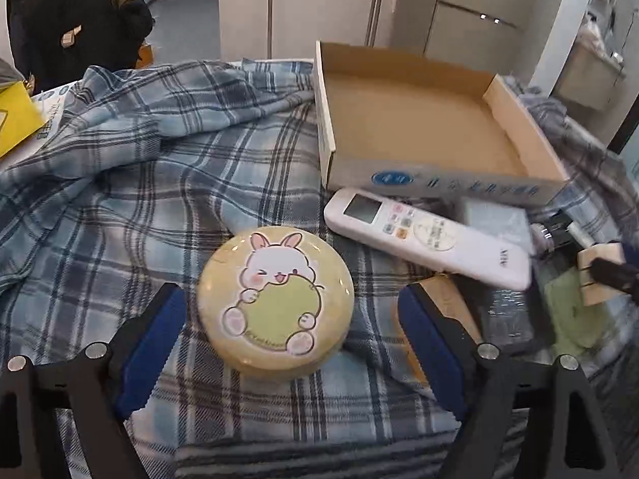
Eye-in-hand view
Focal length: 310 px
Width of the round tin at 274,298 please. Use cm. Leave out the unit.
6.7
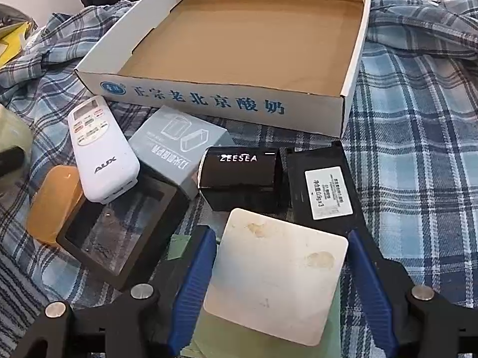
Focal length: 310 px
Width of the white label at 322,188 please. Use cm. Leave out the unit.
1.9
